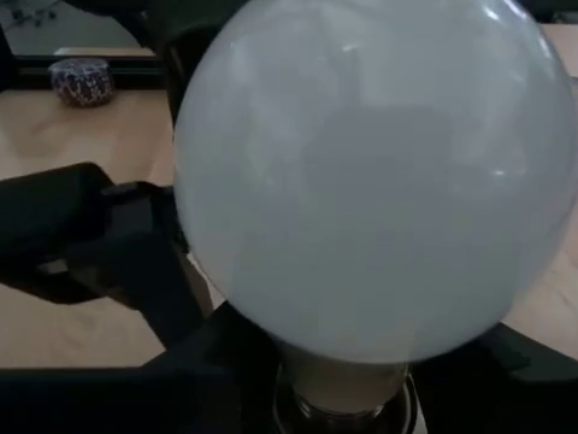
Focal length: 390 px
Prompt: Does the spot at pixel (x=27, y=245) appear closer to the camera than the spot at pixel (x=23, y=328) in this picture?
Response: yep

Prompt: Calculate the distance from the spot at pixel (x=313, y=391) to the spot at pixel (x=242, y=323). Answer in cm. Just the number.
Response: 2.5

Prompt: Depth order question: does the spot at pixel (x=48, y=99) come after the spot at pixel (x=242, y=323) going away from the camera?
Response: yep

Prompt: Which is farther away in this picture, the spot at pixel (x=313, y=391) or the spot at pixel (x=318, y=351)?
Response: spot at pixel (x=313, y=391)

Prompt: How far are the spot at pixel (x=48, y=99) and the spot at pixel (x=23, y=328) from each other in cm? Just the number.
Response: 33.9

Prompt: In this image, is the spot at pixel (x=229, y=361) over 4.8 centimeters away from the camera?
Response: yep

